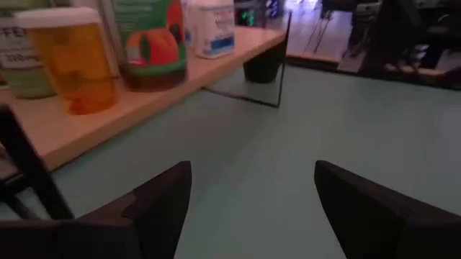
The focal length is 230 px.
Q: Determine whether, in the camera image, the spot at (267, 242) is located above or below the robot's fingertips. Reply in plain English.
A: In the camera image, the spot at (267, 242) is below the robot's fingertips.
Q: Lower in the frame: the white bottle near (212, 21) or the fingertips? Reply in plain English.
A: In the frame, the fingertips appear lower than the white bottle near (212, 21).
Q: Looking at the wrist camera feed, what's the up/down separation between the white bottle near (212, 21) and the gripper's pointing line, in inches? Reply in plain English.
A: In the end effector frame, the vertical misalignment between the approach axis and the white bottle near (212, 21) is 3.3 inches up.
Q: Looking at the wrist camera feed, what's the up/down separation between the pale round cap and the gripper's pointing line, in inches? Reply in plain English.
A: In the end effector frame, the vertical misalignment between the approach axis and the pale round cap is 2.9 inches up.
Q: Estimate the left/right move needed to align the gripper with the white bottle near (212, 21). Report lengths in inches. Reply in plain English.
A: Laterally, the white bottle near (212, 21) lies away from the gripper tips by 1.3 inches to the left.
